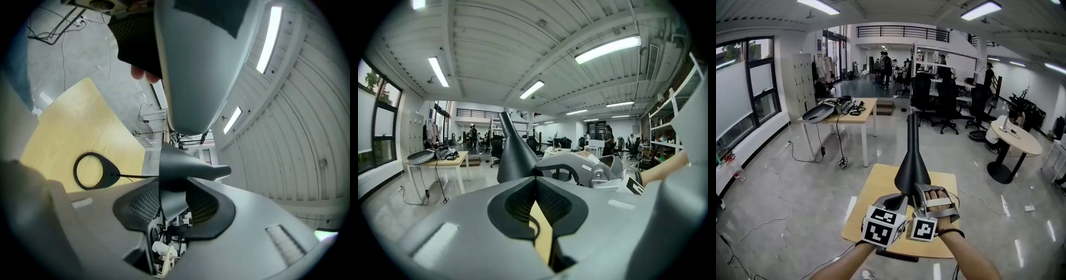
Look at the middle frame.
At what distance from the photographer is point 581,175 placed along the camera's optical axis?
3.83 inches

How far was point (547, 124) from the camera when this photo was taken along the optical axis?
413.7 cm

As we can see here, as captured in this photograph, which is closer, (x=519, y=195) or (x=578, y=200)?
(x=578, y=200)

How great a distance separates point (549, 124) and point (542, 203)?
4197 millimetres

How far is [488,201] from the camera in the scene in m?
0.052

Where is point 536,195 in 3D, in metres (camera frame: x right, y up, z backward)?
(0.003, -0.078, -0.099)

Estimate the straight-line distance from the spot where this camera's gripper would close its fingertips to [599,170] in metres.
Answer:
0.083

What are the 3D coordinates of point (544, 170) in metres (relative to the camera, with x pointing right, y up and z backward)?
(0.018, -0.055, -0.138)

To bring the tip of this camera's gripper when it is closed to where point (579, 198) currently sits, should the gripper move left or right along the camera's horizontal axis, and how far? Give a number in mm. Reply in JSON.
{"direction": "right", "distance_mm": 30}

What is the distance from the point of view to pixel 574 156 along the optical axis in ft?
0.366

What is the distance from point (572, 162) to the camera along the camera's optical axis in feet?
0.358

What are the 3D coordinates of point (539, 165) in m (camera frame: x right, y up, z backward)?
(0.010, -0.047, -0.141)

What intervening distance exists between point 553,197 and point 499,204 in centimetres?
5.1

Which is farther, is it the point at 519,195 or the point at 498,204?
the point at 519,195

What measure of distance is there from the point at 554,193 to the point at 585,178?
0.178ft

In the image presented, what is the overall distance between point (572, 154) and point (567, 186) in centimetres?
5.3

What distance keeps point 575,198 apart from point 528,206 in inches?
2.36

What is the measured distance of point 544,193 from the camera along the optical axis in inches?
3.29

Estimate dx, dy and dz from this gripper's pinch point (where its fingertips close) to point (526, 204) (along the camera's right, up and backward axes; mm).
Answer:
(-16, -25, 28)

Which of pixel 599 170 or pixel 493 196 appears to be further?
pixel 599 170

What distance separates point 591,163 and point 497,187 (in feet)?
0.390

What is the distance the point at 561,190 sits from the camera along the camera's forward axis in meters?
0.070

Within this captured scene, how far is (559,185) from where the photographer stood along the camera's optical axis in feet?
0.259

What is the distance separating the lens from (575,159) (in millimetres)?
109
